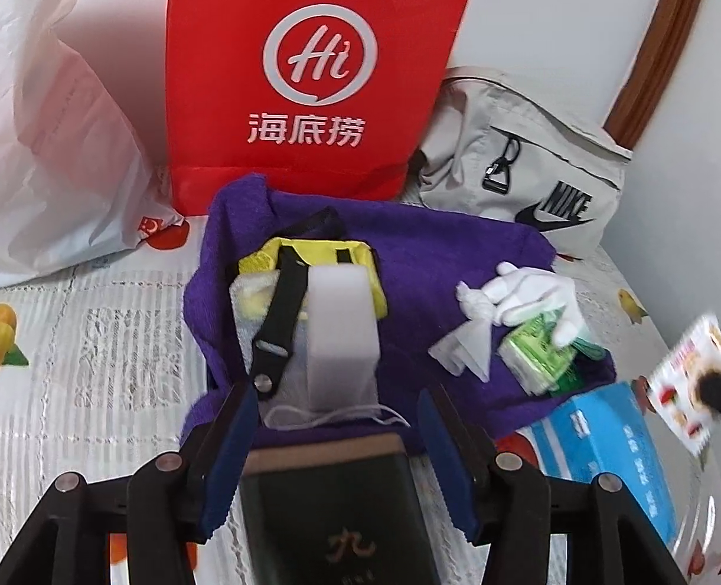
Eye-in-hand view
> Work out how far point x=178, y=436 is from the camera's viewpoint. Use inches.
Approximately 7.2 inches.
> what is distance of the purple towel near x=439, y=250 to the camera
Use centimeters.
I'd say 35.5 centimeters.
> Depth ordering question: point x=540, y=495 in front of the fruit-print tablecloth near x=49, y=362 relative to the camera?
Yep
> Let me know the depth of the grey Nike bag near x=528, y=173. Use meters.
Roughly 0.345 meters from the viewpoint.
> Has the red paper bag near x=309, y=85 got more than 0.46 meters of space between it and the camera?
Nope
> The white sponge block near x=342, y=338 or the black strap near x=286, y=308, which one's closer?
the white sponge block
